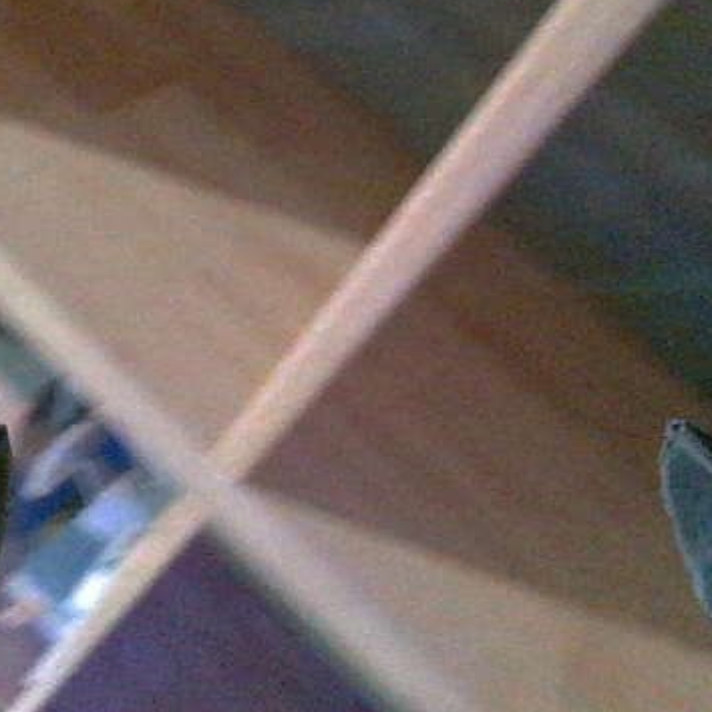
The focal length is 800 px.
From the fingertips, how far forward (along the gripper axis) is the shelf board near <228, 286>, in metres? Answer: 0.290
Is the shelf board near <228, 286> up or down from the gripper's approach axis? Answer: down
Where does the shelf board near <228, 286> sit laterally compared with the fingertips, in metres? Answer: 0.029 left
